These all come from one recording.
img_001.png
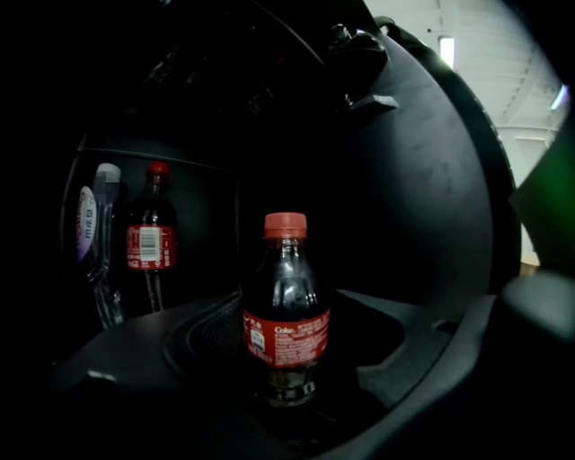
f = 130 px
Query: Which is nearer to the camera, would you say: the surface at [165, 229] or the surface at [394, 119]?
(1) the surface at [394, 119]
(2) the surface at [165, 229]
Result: 2
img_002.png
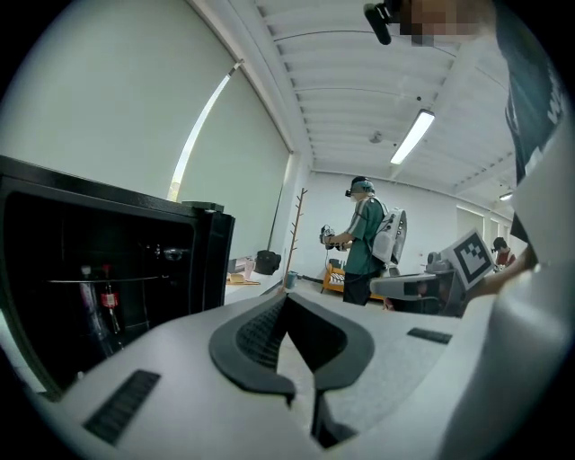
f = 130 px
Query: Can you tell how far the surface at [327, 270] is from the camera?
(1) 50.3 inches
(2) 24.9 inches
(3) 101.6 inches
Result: 3
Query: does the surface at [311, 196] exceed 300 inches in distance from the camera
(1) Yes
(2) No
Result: 2
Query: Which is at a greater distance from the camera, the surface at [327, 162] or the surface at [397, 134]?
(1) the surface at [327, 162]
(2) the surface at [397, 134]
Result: 1
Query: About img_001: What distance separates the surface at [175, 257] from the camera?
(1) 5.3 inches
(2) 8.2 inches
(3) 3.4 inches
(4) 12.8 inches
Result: 1
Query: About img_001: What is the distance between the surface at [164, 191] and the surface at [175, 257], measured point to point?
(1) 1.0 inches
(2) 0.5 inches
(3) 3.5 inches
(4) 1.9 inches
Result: 3
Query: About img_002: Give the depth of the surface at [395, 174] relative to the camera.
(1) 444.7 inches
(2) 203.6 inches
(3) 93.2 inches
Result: 3
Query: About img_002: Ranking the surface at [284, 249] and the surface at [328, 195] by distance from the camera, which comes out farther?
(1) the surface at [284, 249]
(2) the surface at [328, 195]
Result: 2
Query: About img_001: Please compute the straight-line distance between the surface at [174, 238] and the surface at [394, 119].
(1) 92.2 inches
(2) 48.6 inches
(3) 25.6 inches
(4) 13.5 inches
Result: 4
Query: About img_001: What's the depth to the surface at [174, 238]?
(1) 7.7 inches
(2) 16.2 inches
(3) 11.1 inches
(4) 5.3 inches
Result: 4
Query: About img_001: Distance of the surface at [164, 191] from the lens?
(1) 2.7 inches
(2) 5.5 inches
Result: 2
